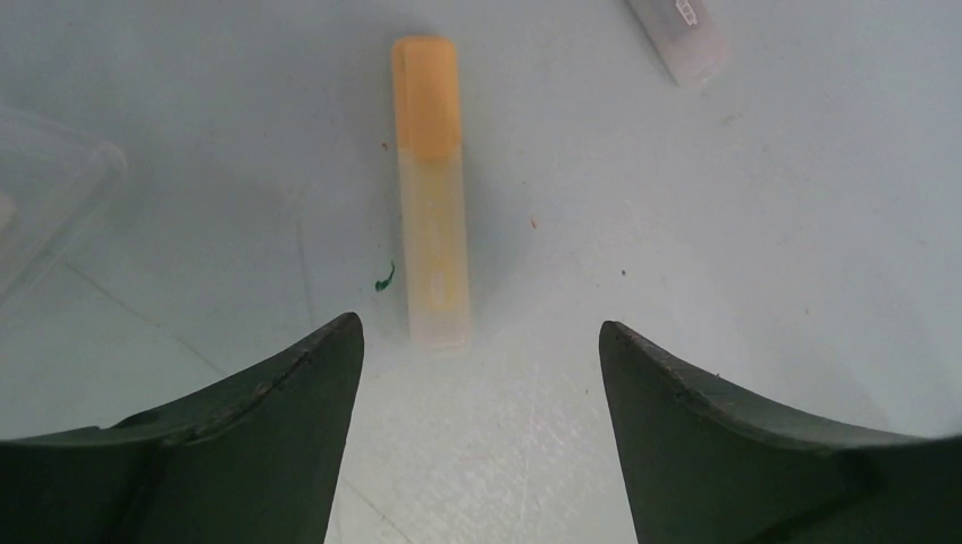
**Question:** Compute the depth of the pink marker seen at (686, 36) in camera coordinates.
**Answer:** Depth: 0.191 m.

**Question:** The pale yellow marker seen at (422, 56) less wide than 0.04 m?
**Answer:** yes

**Question:** Estimate the physical length of the pale yellow marker seen at (422, 56) from the picture.
**Answer:** Estimated 0.112 m.

